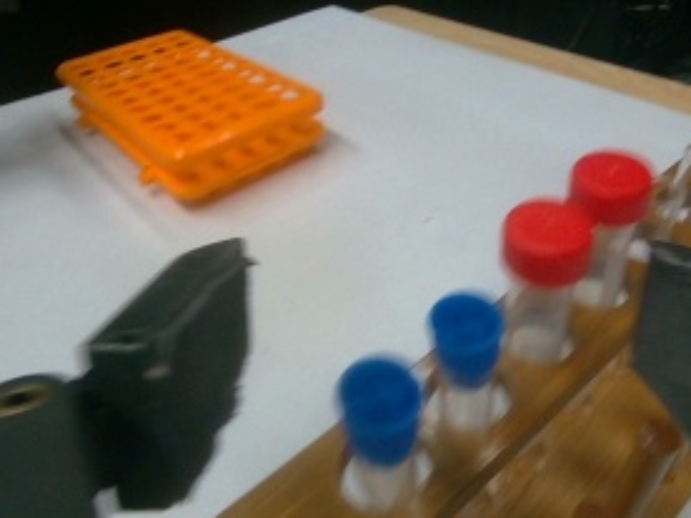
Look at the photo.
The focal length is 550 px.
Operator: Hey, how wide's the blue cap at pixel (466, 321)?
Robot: 1.4 cm
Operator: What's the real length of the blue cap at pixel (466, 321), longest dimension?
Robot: 2.0 cm
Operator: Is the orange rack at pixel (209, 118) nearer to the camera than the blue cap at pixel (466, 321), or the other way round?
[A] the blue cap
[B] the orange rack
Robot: A
